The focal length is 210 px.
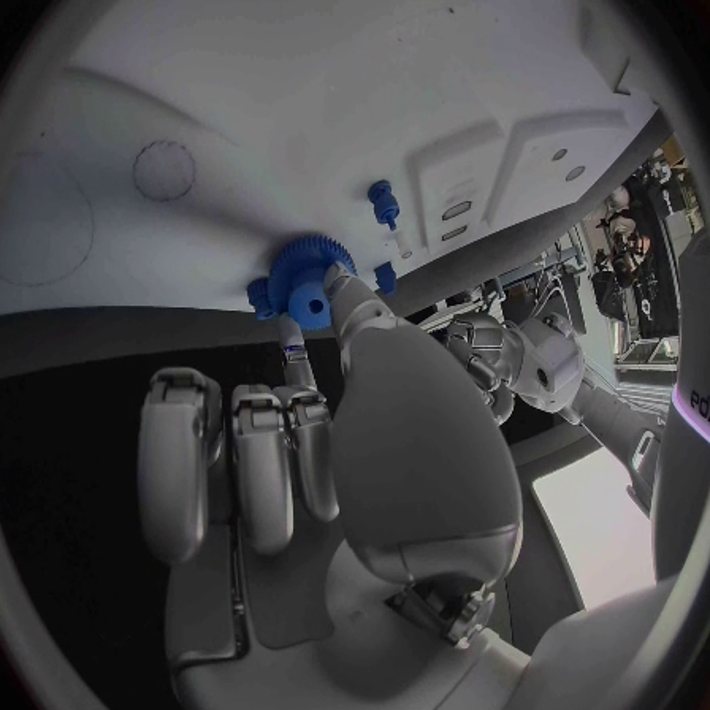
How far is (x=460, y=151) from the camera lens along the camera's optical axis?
82 millimetres

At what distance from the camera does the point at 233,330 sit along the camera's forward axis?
23.2cm

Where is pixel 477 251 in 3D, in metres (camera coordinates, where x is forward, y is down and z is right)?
(0.277, -0.125, 0.184)

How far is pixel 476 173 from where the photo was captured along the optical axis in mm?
98

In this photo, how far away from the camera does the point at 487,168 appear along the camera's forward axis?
0.097 meters

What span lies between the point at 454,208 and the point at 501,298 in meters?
1.295

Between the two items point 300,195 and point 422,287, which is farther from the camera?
point 422,287

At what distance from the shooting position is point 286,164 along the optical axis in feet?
0.232

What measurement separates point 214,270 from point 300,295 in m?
0.056

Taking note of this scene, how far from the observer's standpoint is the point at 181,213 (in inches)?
2.49

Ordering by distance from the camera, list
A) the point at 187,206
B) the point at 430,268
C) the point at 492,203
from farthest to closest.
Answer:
the point at 430,268 > the point at 492,203 > the point at 187,206

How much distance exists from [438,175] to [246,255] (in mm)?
115

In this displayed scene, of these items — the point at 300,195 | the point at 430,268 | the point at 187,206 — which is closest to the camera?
the point at 187,206

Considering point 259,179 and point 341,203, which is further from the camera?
point 341,203

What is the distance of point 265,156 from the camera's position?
63 mm

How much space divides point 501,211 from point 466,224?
1.55 inches

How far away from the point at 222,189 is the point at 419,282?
0.318m

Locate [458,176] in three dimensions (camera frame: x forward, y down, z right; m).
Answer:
(0.099, -0.082, 0.060)

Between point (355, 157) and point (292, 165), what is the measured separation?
0.093 ft

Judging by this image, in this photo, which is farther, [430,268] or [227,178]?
[430,268]

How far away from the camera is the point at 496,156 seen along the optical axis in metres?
0.088

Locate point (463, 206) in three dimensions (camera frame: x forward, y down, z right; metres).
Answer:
(0.132, -0.087, 0.080)

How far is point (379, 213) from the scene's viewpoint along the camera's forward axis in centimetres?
10.3
